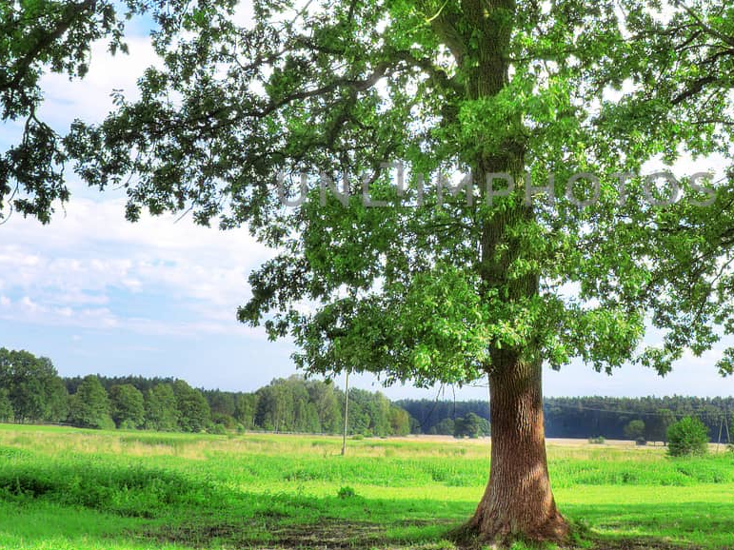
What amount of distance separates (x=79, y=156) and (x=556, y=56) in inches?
391

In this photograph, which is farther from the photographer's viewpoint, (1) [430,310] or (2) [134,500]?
(2) [134,500]

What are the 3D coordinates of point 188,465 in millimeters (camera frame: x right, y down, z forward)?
(-5572, 6004, 29497)

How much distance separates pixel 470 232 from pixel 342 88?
5548 millimetres

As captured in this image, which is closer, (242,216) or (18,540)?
(18,540)

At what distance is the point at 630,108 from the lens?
13.8m

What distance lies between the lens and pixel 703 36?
52.5 feet

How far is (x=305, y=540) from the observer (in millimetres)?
15965

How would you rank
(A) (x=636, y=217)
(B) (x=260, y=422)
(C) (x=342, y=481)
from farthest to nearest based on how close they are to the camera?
(B) (x=260, y=422) → (C) (x=342, y=481) → (A) (x=636, y=217)

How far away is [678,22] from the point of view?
51.5 feet

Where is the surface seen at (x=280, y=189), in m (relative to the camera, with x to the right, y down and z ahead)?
(-1.87, -1.92, 19.41)

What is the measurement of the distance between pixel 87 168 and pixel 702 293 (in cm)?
1311

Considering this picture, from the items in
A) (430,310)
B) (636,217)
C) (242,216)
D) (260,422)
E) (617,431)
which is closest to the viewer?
(430,310)

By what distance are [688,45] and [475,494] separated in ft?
52.6

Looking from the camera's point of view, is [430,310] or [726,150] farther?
[726,150]

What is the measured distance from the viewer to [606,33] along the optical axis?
15.7 m

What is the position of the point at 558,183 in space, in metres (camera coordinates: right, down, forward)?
(3.31, -1.59, 14.52)

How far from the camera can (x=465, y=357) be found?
13.3m

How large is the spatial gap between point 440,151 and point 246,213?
240 inches

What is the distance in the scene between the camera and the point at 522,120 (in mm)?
13666

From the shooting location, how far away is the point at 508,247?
1466 centimetres

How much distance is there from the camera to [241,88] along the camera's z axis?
1947 cm

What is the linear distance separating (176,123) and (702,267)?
11657 mm
